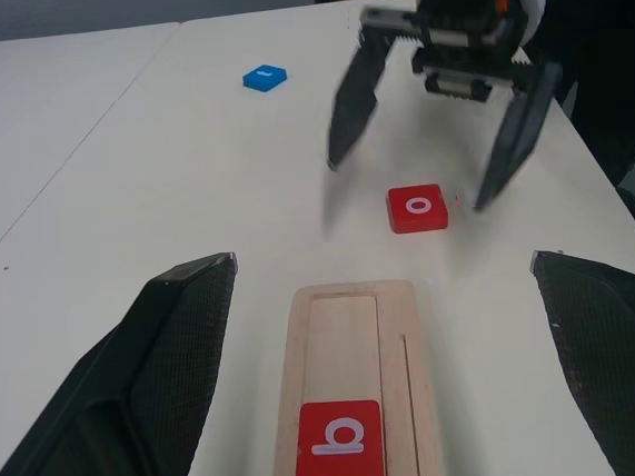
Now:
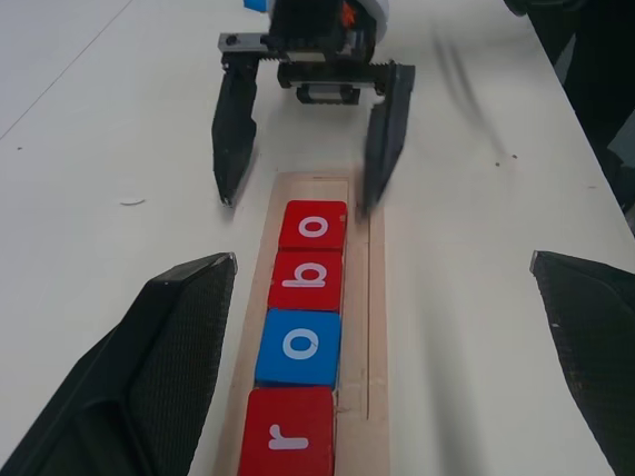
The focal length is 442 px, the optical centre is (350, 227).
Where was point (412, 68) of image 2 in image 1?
moved
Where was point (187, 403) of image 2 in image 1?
on the gripper
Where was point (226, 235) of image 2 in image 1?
hidden
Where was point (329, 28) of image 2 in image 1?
moved
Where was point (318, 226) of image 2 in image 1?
moved
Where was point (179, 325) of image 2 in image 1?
on the gripper
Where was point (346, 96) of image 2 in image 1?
moved
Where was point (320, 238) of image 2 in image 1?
moved
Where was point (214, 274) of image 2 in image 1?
on the gripper
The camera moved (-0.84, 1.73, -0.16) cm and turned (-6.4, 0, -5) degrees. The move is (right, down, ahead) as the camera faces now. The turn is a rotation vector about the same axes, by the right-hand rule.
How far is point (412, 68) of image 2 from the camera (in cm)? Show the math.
Match in image 1: it moved, so can't triangulate
Depth ~ 22.5 cm
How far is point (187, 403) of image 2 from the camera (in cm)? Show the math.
Match in image 1: it moves with the camera, so can't triangulate
Depth ~ 7.3 cm
